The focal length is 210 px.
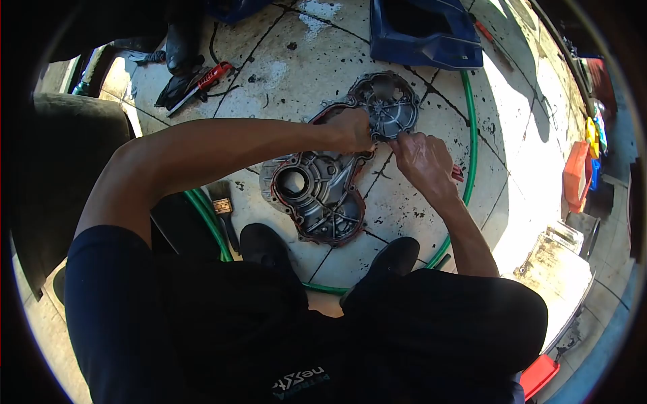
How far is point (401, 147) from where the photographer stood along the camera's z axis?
1.018ft

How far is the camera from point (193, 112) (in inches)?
14.77

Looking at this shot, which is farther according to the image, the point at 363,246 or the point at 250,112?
the point at 363,246

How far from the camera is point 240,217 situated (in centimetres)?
46.4

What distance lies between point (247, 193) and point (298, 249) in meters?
0.182

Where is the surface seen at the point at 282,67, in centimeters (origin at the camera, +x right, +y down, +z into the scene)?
(-9.9, -31.1, 36.5)

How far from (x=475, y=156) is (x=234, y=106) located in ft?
1.997

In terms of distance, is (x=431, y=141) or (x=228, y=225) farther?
(x=228, y=225)

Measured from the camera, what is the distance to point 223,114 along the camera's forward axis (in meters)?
0.388

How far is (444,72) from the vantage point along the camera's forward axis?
38.2 centimetres

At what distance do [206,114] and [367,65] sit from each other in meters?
0.383

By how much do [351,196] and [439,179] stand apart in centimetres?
20.7

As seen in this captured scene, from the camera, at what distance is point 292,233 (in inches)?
19.03

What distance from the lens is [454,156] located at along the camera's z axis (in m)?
0.454

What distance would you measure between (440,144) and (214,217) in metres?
0.493

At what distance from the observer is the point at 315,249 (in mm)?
500

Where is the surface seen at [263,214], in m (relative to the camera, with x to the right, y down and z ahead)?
(-0.150, 0.010, 0.467)

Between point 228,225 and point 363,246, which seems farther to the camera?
point 363,246

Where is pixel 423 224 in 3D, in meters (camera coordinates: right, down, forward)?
(0.255, 0.038, 0.507)

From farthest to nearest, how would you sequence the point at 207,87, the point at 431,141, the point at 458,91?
the point at 458,91 → the point at 207,87 → the point at 431,141

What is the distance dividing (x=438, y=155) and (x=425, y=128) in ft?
0.651

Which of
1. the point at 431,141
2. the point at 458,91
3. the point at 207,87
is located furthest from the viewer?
the point at 458,91

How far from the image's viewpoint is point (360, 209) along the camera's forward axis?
0.448 metres
